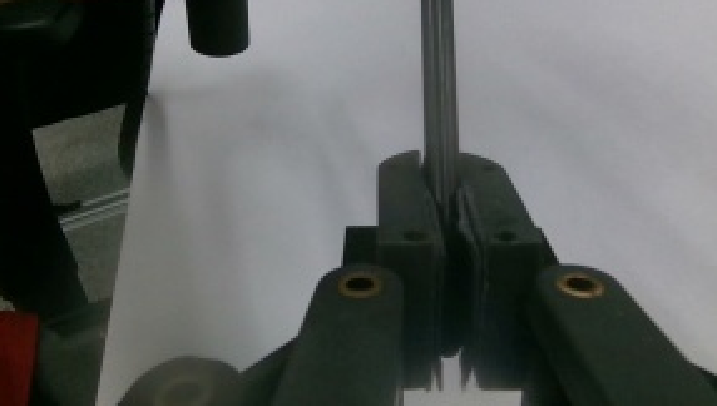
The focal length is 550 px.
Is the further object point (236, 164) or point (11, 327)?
point (11, 327)

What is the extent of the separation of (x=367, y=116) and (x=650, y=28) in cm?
17.3

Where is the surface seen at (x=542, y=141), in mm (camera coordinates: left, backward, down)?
(-85, -246, -28)

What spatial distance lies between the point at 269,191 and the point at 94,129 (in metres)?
1.486

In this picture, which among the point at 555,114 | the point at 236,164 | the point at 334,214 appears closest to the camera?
the point at 334,214

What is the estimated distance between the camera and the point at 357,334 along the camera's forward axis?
2.43 inches

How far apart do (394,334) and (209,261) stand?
0.186 metres

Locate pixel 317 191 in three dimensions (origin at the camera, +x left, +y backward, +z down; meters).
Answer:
(0.019, -0.252, -0.005)

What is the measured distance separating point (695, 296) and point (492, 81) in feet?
0.506

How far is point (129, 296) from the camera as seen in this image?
23.0 centimetres

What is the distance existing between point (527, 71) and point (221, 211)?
17.6 centimetres

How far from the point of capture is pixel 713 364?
16.0 centimetres

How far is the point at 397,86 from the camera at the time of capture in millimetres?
303

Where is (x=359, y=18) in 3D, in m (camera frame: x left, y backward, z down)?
(-0.001, -0.377, -0.130)

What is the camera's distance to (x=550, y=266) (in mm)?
73

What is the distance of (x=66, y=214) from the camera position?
130.2 cm

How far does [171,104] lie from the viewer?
0.339 metres

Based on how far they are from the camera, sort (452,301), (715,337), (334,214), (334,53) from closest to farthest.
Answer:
(452,301)
(715,337)
(334,214)
(334,53)

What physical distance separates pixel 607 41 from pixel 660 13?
4.6cm

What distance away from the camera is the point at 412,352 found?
0.078 m

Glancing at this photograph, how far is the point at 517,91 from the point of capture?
279 mm

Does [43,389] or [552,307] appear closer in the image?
[552,307]

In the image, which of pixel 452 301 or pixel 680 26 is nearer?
pixel 452 301
